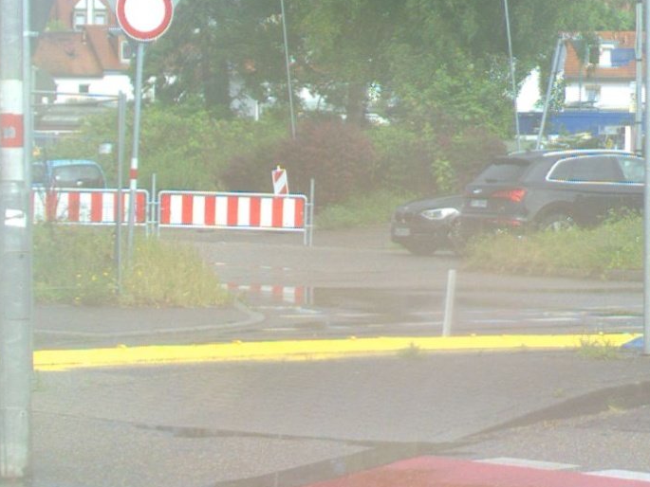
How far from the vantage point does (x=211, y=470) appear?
49.1ft

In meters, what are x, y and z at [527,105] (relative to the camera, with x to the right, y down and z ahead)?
(4.47, -3.03, 71.91)

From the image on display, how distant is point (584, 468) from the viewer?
15107 millimetres

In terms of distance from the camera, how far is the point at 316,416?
17.4 meters

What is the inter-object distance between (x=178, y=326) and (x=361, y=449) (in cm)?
1096

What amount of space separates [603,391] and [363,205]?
48.6m

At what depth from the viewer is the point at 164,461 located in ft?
50.6

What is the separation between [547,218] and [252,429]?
97.4 feet

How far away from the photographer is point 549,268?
42.3 metres

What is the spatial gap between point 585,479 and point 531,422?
2.25m

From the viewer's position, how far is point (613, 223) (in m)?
43.3

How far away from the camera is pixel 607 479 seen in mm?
14643

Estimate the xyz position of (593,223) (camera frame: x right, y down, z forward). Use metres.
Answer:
(3.58, -0.27, 43.37)

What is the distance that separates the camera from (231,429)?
17335 millimetres

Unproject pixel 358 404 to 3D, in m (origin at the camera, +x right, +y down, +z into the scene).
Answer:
(0.18, 0.87, 17.65)

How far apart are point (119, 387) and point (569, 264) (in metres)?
23.3

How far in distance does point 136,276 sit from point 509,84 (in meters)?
42.7

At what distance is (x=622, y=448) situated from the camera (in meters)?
16.2
